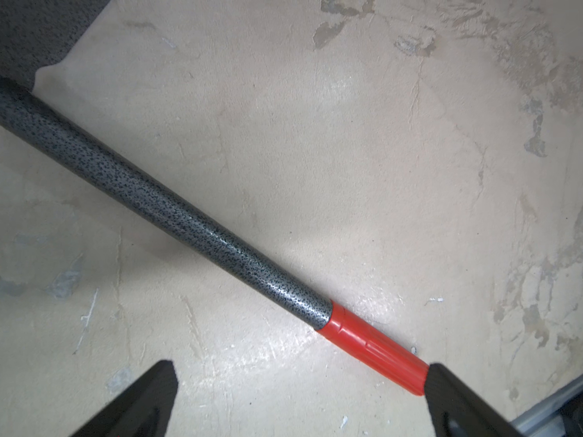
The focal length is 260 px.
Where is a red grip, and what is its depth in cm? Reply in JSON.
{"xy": [348, 330], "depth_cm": 18.4}
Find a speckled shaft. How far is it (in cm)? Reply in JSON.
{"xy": [7, 103], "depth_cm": 13.0}
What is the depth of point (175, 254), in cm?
17.7
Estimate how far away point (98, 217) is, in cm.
16.5
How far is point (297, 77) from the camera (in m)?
0.200
